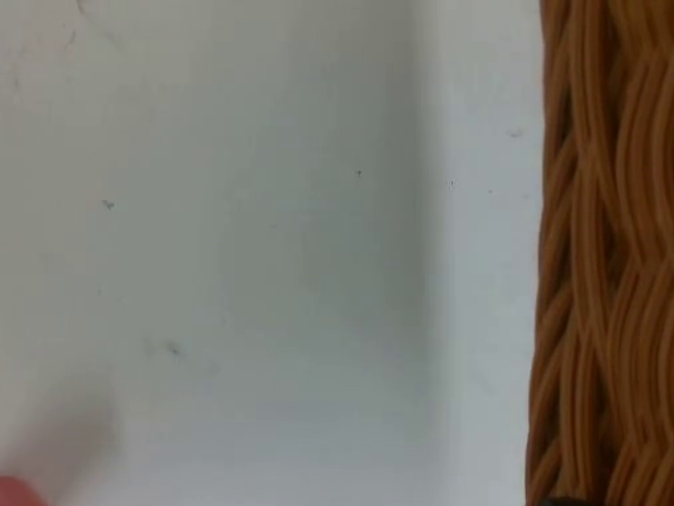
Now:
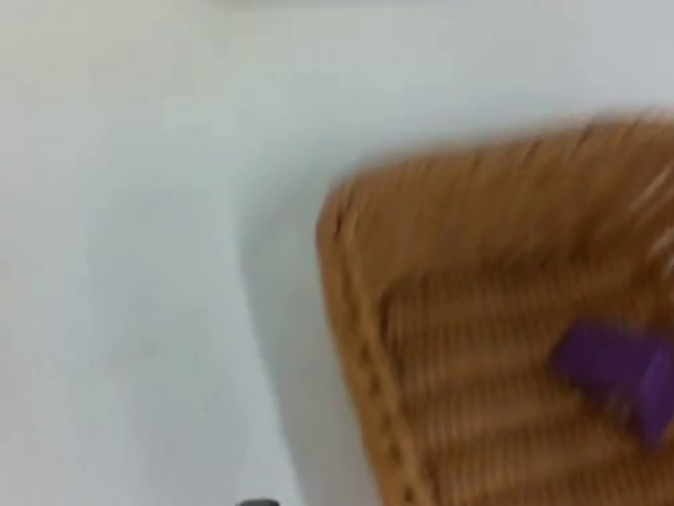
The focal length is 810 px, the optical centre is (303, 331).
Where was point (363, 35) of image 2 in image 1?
out of view
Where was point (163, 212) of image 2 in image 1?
out of view
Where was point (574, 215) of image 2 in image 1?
out of view
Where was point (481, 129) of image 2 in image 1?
out of view
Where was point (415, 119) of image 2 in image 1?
out of view
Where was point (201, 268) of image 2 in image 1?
out of view
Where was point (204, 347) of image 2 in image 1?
out of view
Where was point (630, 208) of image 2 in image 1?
out of view
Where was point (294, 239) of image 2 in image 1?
out of view
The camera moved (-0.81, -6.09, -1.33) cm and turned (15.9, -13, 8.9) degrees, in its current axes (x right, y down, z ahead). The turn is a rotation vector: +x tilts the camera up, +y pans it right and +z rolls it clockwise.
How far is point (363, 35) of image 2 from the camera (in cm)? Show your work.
Match in image 1: out of view, so can't triangulate
Depth: about 41.3 cm
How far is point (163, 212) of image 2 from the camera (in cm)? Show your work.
Match in image 1: out of view, so can't triangulate
Depth: about 36.1 cm
